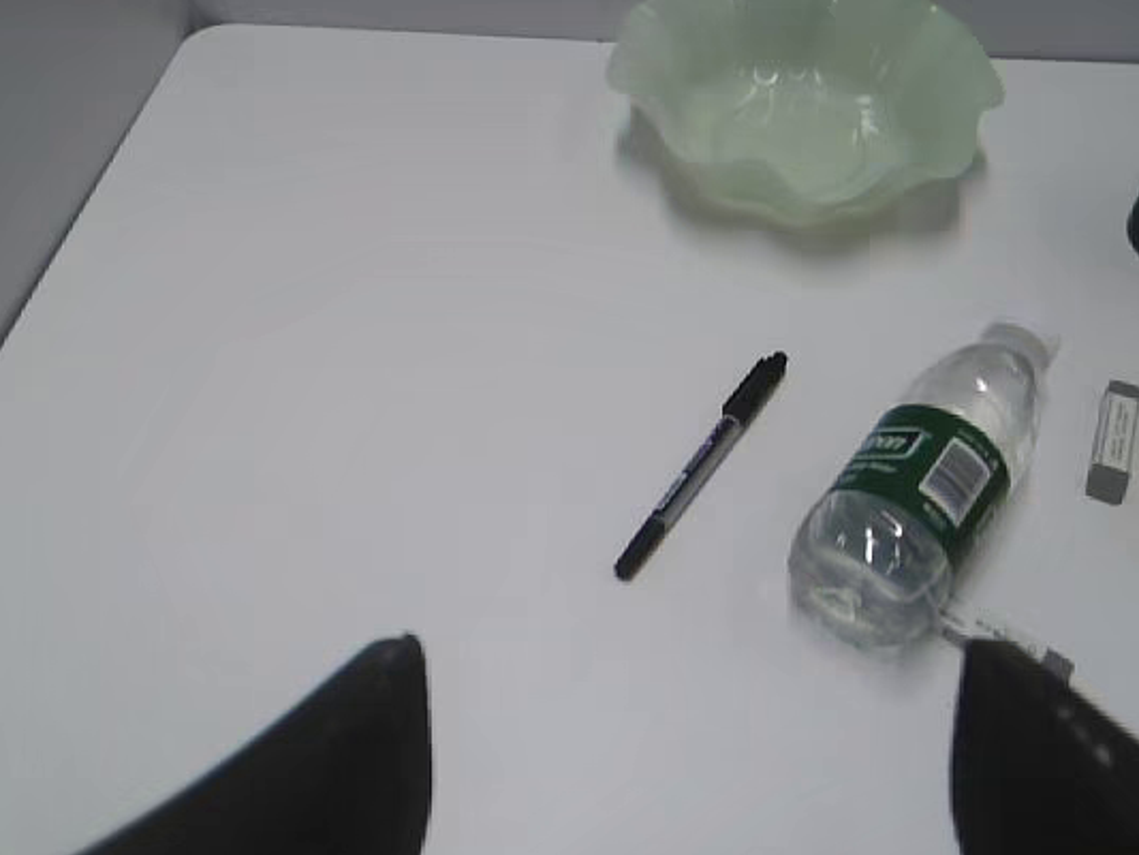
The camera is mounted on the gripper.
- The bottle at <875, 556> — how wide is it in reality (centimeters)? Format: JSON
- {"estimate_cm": 5.4}
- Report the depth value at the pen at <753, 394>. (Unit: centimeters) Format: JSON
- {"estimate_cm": 47.5}
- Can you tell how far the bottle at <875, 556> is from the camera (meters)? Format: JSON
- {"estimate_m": 0.376}
